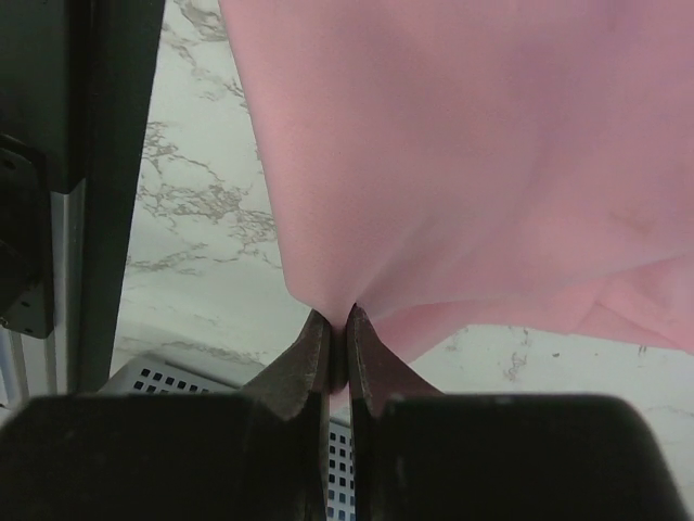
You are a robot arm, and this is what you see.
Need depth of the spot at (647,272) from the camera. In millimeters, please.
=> ~253 mm
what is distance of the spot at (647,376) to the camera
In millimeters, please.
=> ~318 mm
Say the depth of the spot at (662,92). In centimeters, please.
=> ~18.5 cm
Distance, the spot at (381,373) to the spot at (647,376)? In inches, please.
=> ~12.8 in
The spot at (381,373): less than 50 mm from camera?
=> No
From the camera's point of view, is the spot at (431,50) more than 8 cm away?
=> Yes
